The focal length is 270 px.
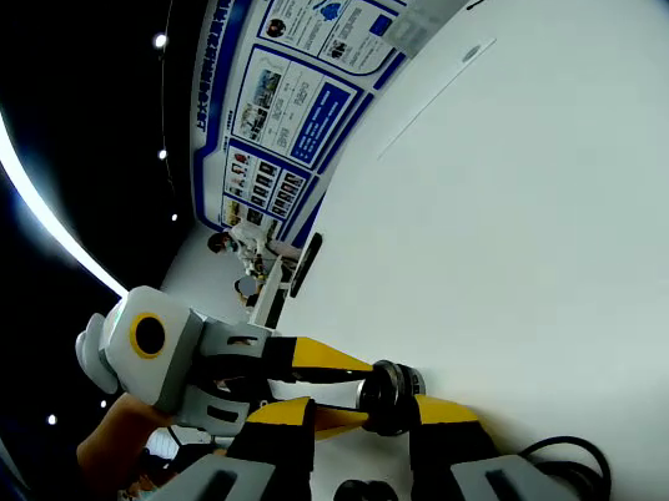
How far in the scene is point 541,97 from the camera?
4.49 inches

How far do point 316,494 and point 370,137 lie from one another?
2.342 feet

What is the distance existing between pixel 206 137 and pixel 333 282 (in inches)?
120.43

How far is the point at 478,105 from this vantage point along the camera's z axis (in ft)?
0.636

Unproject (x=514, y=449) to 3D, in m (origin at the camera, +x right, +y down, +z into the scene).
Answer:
(0.062, 0.070, 0.057)

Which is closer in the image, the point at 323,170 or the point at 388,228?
the point at 388,228

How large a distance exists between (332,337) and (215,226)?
14.589 ft

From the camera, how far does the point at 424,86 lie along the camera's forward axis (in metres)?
0.398

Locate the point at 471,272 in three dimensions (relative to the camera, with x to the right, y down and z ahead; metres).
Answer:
(0.073, 0.011, 0.128)

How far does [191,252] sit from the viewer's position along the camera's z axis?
4120mm

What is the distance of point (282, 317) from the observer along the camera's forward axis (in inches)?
26.73

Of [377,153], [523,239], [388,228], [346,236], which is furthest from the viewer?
[377,153]

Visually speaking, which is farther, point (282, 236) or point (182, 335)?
point (282, 236)

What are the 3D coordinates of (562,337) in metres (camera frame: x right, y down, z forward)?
(0.080, 0.029, 0.064)

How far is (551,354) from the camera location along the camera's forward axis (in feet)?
0.213

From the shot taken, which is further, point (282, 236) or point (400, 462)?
point (282, 236)

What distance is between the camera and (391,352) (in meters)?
0.164

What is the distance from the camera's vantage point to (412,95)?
453 mm

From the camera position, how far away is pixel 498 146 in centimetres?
14.6

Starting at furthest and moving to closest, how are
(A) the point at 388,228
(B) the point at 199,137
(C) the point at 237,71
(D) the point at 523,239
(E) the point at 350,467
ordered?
1. (B) the point at 199,137
2. (C) the point at 237,71
3. (A) the point at 388,228
4. (E) the point at 350,467
5. (D) the point at 523,239

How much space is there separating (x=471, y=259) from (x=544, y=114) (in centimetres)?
10.9

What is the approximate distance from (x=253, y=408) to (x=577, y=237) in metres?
0.187

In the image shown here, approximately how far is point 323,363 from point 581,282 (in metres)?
0.133
